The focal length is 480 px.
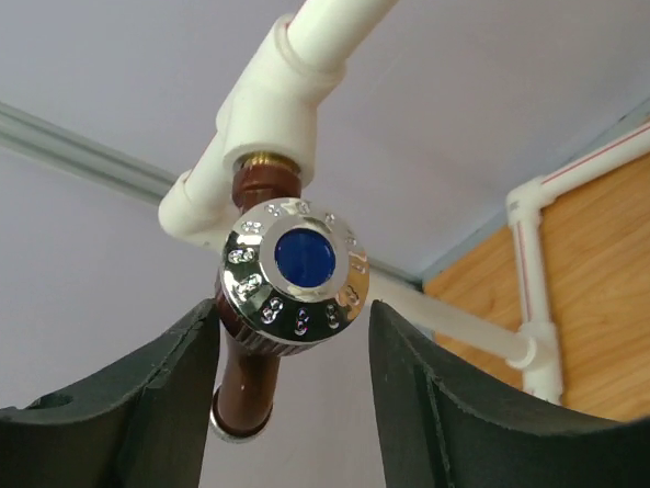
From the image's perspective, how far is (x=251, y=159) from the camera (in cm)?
19.3

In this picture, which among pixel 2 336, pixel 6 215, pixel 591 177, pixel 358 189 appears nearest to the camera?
pixel 2 336

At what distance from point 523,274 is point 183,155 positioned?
1.296ft

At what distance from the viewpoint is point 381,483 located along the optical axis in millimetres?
506

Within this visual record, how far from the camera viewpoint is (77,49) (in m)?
0.438

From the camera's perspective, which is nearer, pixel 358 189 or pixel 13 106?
pixel 13 106

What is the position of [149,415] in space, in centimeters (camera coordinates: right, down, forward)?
(-2.7, 2.6, 7.0)

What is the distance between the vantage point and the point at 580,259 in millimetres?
487

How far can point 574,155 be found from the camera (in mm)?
556

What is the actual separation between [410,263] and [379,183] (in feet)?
0.533

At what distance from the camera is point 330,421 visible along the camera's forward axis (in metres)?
0.517

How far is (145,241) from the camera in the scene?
0.516 meters

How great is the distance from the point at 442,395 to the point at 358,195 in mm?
523

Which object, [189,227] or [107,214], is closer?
[189,227]

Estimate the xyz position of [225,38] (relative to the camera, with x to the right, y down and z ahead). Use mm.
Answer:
(-93, -190, 438)

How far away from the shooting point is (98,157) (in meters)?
0.512

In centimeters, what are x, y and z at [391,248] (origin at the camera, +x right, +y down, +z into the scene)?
(9.3, 0.7, 67.3)

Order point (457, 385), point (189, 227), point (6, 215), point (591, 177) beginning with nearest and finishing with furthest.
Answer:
point (457, 385), point (189, 227), point (6, 215), point (591, 177)

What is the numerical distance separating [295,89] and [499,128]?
40.4cm

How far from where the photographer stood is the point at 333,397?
538mm

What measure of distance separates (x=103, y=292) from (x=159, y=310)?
5.8 centimetres

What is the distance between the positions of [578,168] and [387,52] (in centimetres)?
23.3
